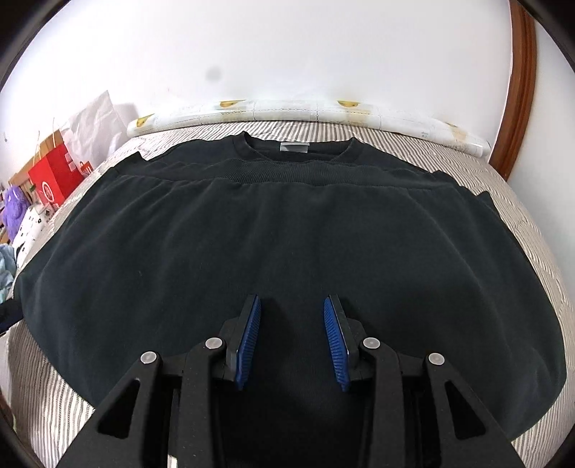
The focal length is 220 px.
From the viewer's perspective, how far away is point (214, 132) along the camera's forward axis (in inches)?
15.24

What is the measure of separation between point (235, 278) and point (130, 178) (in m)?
0.204

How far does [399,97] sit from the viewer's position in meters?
0.364

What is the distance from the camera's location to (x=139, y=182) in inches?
7.97

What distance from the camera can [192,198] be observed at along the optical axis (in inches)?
7.12

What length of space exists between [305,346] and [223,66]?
1.716 ft

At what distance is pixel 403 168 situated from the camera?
0.220m

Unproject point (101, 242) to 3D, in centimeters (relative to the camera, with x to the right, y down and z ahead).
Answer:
(-16.4, -0.5, 14.1)

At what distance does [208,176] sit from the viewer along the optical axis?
0.688 ft

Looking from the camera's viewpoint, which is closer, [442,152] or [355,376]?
[355,376]

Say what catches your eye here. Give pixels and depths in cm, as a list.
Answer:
- black sweatshirt [288,230]: 15.2 cm

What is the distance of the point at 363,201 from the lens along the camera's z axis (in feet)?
0.561

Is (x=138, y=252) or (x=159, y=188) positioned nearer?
(x=138, y=252)

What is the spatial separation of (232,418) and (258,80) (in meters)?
0.527

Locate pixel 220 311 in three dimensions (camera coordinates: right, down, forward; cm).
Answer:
(-3.8, 3.6, 11.6)

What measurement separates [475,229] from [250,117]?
443 millimetres

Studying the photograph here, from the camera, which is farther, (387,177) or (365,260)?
(387,177)

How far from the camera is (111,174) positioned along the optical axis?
0.217m
